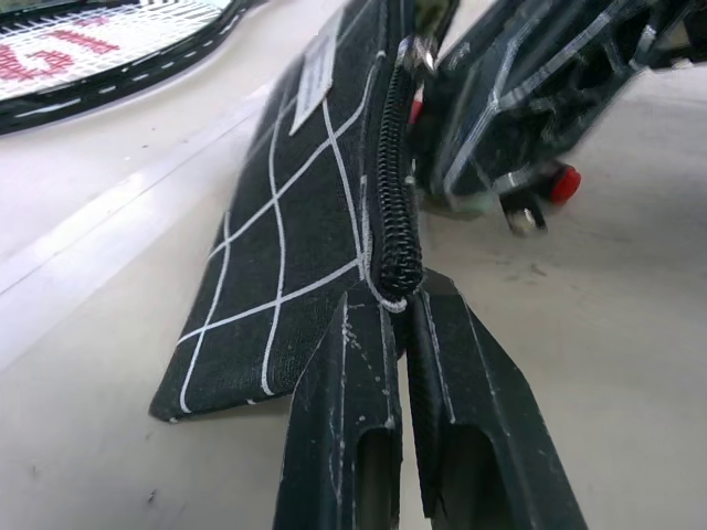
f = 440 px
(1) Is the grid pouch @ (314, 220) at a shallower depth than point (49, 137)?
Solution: Yep
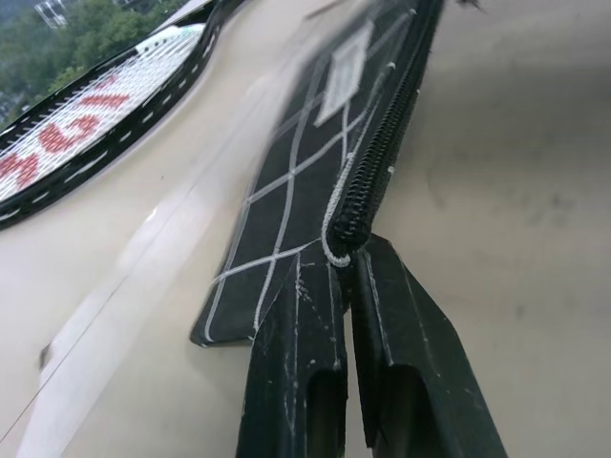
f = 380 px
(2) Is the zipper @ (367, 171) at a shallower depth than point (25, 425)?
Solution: Yep
